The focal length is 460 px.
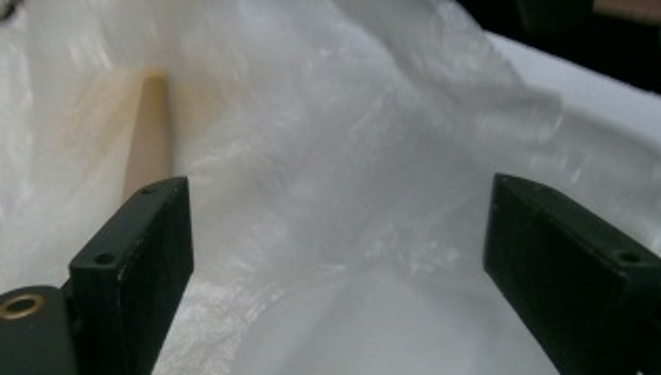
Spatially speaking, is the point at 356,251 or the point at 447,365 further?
the point at 356,251

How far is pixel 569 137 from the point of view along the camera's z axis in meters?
0.295

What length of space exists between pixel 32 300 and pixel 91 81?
0.794ft

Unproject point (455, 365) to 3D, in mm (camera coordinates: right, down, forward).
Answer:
(49, 70, 186)

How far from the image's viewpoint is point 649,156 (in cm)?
28.2

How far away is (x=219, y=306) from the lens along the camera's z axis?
0.610 ft

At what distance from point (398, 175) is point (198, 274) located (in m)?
0.118

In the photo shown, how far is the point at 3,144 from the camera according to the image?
225mm

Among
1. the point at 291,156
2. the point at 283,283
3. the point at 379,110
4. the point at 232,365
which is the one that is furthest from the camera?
the point at 379,110

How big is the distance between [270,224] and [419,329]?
0.264 feet

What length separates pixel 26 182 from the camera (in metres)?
0.211

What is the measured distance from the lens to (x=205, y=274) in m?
0.194

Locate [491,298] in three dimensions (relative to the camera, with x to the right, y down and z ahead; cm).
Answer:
(7.0, 4.9, 20.9)

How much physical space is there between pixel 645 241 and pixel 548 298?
199 millimetres

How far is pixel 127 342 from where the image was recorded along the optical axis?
0.218ft

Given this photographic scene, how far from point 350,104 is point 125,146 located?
0.131 meters

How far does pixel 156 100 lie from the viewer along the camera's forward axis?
260 mm

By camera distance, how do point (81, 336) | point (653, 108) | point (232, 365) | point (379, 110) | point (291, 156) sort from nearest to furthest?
point (81, 336), point (232, 365), point (291, 156), point (379, 110), point (653, 108)

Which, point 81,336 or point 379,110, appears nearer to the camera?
point 81,336

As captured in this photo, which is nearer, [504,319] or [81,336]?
[81,336]

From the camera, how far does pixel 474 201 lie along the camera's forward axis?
0.812ft

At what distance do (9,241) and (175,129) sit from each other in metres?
0.100

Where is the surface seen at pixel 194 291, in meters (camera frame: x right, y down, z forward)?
(-0.057, 0.044, 0.188)
